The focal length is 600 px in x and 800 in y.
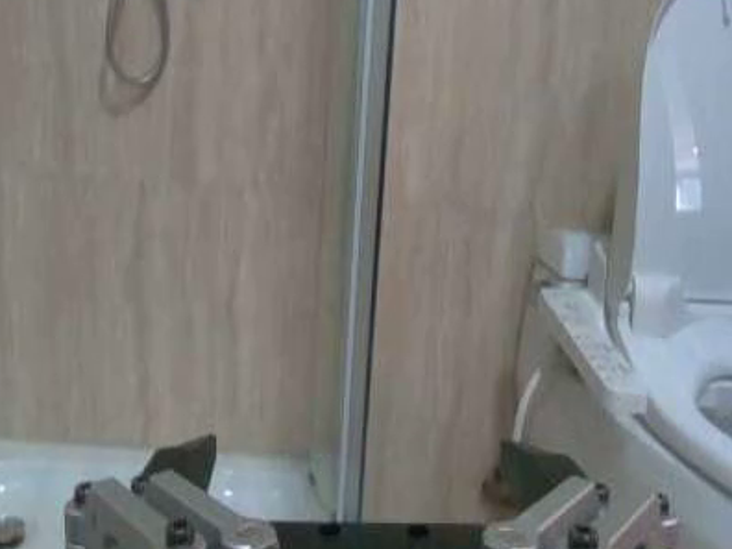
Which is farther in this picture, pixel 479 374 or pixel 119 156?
pixel 479 374

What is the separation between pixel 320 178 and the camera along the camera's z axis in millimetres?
1242

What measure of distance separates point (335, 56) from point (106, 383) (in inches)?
27.46

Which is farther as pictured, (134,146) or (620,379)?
(134,146)

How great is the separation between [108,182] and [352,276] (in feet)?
1.981

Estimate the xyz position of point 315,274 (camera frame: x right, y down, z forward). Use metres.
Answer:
(-0.106, -0.002, 1.266)

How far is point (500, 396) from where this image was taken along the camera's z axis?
1366mm

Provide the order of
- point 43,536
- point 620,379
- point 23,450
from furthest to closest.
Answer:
point 23,450
point 43,536
point 620,379

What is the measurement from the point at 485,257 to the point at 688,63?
1.520 ft

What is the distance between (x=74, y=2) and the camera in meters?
1.124

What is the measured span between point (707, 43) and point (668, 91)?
4.01 inches

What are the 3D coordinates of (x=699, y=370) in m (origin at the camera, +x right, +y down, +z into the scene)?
(0.541, 0.116, 1.013)

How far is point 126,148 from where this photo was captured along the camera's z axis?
1182 mm

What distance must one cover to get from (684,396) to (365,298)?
507 mm

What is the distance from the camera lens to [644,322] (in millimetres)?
1036

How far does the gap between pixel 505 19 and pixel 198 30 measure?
0.622 m

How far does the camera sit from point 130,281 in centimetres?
122.3

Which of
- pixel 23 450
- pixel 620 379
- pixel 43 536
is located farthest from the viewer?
pixel 23 450

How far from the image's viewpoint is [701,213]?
1.061 metres

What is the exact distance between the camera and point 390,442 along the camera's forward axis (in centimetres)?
135.4

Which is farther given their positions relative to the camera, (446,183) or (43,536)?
(446,183)

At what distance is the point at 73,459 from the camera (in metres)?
1.235

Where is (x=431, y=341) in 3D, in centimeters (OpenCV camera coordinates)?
(14.3, 10.7, 133.2)
